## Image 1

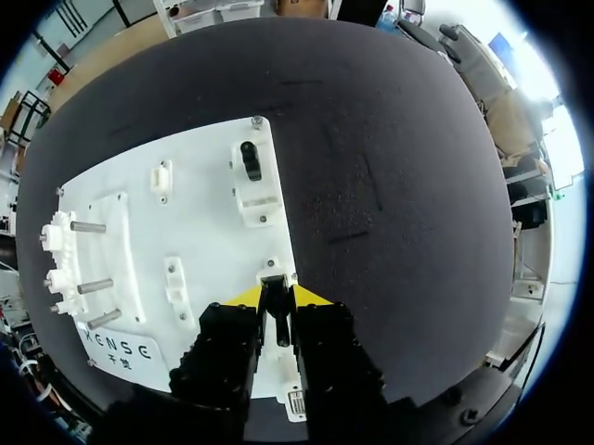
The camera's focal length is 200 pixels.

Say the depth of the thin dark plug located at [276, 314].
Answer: 9.3 cm
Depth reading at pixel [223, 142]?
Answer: 14.7 cm
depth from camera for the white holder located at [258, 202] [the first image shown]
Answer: 12.4 cm
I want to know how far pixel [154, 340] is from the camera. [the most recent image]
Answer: 12.3 cm
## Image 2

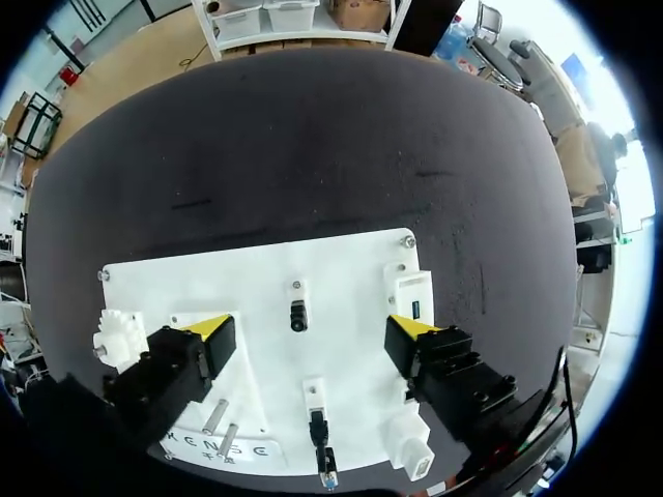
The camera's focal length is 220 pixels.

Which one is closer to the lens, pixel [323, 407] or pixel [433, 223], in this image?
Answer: Pixel [323, 407]
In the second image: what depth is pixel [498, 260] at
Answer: 17.4 cm
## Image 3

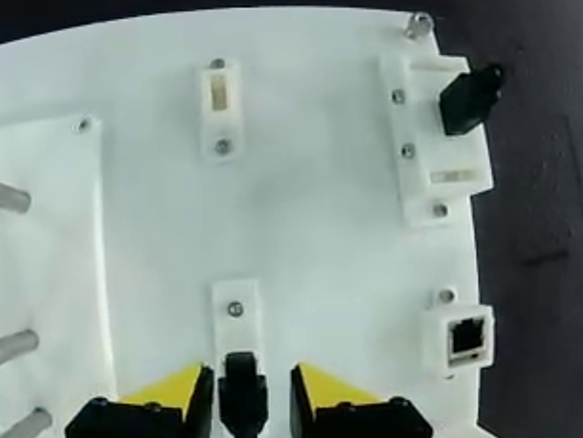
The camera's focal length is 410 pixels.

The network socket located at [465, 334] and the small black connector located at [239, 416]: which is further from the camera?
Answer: The network socket
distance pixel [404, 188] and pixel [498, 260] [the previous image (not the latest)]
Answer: 13.4 cm
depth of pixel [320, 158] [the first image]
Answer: 16.0 cm
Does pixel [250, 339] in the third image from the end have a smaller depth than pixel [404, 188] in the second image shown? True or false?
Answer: True
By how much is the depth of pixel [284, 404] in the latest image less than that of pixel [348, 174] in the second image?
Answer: 3.4 cm
